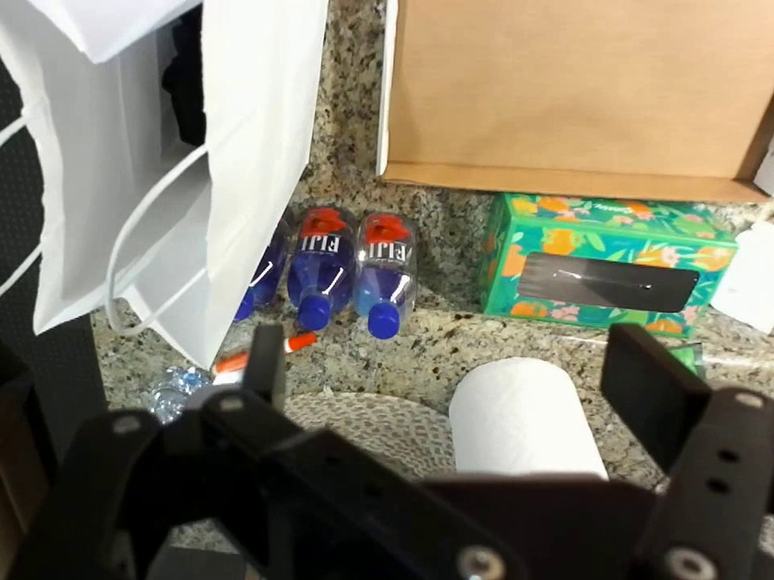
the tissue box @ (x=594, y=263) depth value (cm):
59.9
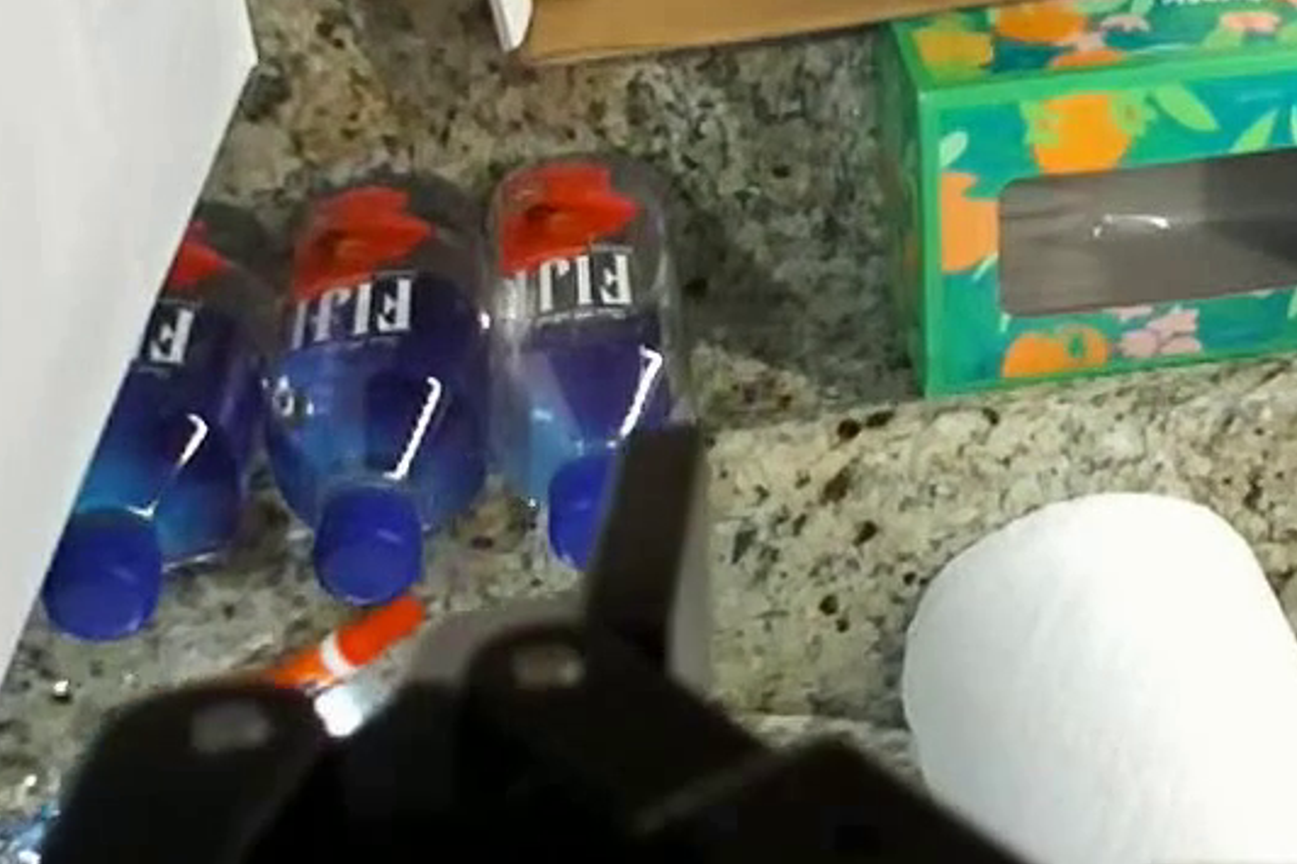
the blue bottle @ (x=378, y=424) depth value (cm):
54.5
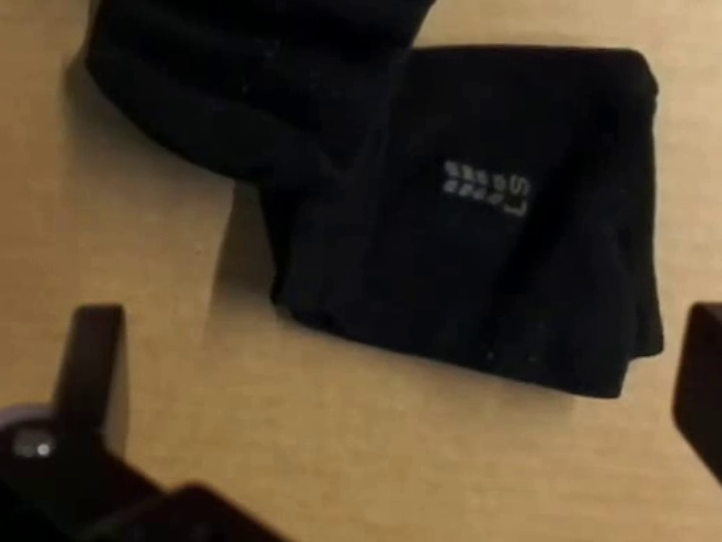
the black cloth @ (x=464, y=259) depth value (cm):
26.8
